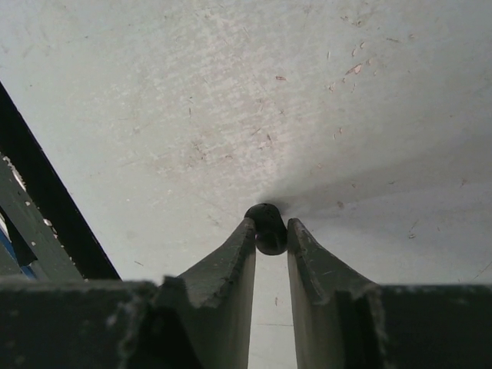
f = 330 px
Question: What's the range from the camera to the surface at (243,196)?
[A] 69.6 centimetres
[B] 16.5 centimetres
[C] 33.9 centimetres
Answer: [B] 16.5 centimetres

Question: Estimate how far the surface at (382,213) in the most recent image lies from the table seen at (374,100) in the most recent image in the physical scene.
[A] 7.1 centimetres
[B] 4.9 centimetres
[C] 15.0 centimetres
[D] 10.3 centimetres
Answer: [B] 4.9 centimetres

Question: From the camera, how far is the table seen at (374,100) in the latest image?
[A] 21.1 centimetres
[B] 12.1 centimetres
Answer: [B] 12.1 centimetres

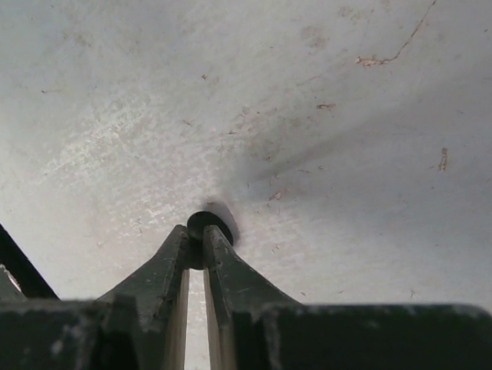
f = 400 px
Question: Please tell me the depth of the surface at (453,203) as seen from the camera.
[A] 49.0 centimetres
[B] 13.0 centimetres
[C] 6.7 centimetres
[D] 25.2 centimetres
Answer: [B] 13.0 centimetres

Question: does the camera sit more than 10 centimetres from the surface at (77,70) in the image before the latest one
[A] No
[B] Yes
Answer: [B] Yes

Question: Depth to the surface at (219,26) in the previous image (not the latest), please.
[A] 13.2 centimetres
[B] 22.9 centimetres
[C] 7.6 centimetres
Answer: [A] 13.2 centimetres

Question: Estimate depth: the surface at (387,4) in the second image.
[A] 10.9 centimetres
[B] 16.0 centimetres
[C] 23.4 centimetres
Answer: [A] 10.9 centimetres

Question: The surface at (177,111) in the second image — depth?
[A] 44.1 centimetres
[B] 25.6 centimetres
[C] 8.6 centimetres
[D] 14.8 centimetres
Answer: [D] 14.8 centimetres

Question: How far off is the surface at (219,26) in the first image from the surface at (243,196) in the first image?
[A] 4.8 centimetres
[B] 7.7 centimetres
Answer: [B] 7.7 centimetres

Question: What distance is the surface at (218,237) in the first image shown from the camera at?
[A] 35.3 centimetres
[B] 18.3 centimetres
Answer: [B] 18.3 centimetres

